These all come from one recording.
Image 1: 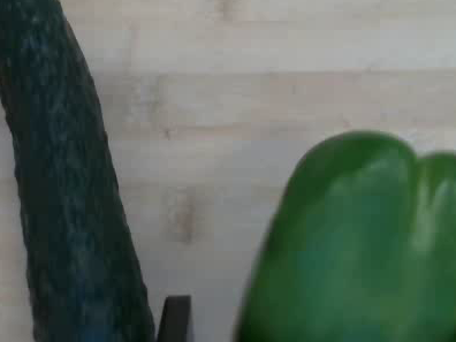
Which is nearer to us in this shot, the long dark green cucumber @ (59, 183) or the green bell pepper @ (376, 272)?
the green bell pepper
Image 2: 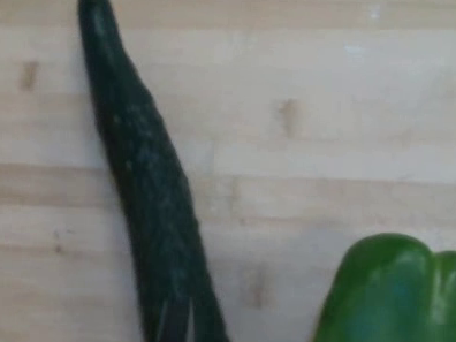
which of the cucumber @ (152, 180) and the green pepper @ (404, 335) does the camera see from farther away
the cucumber
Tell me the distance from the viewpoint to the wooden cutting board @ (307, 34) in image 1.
28.3 cm
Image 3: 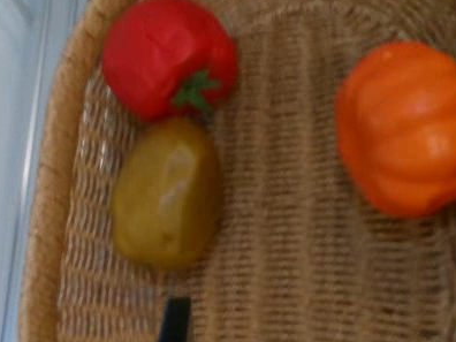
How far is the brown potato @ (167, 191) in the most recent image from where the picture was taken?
38.5 cm
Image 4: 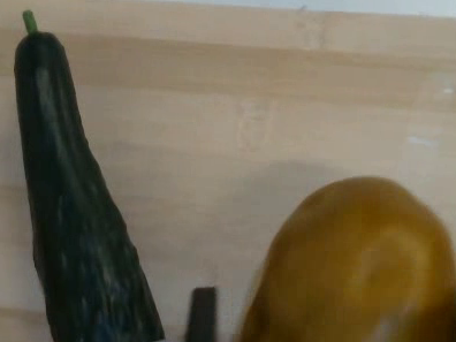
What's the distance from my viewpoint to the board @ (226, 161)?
27.0 cm
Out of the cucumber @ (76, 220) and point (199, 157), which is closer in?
the cucumber @ (76, 220)
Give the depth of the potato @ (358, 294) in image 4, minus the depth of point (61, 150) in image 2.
-21.5 cm
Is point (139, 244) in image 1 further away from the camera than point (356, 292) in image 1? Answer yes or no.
yes
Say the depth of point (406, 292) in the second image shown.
27.0 cm
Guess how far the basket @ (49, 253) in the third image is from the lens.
39.8 cm
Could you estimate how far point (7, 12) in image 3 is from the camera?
63.5 cm
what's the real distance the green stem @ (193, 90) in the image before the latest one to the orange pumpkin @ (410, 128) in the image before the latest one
15.4 cm
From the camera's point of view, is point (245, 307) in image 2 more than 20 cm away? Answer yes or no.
yes
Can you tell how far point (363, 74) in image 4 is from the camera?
28.3 cm
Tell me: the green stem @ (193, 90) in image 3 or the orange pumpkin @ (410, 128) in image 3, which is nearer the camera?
the orange pumpkin
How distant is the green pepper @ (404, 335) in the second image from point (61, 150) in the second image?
21.1 cm
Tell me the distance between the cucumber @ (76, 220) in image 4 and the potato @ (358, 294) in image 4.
10.2 cm
